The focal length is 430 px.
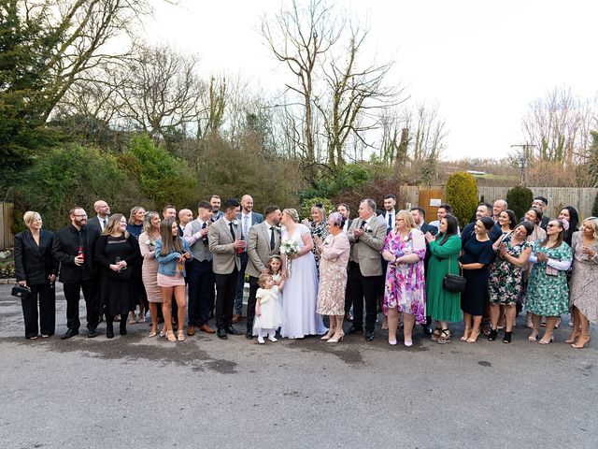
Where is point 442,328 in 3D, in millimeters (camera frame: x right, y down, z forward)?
(2128, 1546, 6328)

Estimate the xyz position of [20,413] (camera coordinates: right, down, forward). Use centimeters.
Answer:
(-268, 182, 410)

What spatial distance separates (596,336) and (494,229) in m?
2.30

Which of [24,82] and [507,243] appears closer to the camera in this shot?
[507,243]

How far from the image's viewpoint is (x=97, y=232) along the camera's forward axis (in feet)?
21.6

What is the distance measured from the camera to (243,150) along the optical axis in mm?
14766

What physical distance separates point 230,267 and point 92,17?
61.1 feet

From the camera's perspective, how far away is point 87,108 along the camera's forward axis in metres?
22.7

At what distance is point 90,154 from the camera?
15094 millimetres

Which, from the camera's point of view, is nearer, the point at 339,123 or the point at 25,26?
the point at 25,26

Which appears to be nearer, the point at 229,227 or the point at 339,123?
the point at 229,227

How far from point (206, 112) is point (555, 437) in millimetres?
25590

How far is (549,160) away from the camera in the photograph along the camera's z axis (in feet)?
78.3

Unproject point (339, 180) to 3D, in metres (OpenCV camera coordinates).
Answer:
(1.73, -1.89, 18.20)

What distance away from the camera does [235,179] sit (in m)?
14.4

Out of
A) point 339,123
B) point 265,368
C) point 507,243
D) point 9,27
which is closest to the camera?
point 265,368

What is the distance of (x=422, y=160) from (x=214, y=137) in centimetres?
1308

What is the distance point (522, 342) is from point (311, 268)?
332 centimetres

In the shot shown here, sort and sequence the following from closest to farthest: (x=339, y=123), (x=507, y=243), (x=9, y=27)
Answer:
1. (x=507, y=243)
2. (x=9, y=27)
3. (x=339, y=123)

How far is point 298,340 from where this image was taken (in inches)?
253

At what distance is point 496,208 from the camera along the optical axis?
24.6 ft

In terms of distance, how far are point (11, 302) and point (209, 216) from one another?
16.2 feet

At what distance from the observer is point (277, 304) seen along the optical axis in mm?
6324
